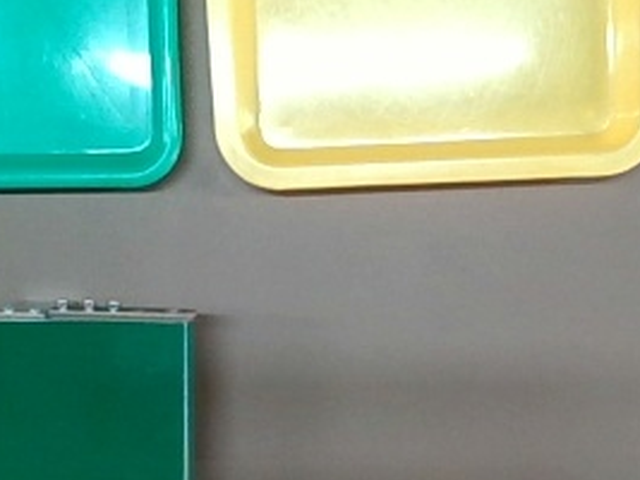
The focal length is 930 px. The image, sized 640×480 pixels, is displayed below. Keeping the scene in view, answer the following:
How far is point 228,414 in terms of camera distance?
58.6cm

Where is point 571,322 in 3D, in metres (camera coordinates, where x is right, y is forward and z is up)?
(0.158, 0.575, -0.052)

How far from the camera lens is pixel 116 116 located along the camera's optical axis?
582 millimetres

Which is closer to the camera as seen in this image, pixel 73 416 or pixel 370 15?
pixel 73 416

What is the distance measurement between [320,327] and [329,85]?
0.488ft

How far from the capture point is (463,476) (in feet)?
1.908

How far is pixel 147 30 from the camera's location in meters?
0.578

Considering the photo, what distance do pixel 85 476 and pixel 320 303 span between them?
0.174 meters

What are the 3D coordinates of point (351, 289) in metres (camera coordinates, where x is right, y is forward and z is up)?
(0.020, 0.580, -0.031)

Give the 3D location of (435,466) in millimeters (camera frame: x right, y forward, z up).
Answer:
(74, 582, -145)

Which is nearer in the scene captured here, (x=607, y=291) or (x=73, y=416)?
(x=73, y=416)

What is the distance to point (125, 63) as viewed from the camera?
22.84 inches

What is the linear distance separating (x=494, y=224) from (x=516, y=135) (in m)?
0.056

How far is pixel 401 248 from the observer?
22.72 inches

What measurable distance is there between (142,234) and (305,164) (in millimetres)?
111

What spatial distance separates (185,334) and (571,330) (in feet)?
0.784

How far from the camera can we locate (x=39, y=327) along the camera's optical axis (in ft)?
1.715

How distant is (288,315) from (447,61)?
0.183 meters

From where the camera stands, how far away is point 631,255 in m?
0.571

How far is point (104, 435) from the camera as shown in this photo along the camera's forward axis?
0.525m
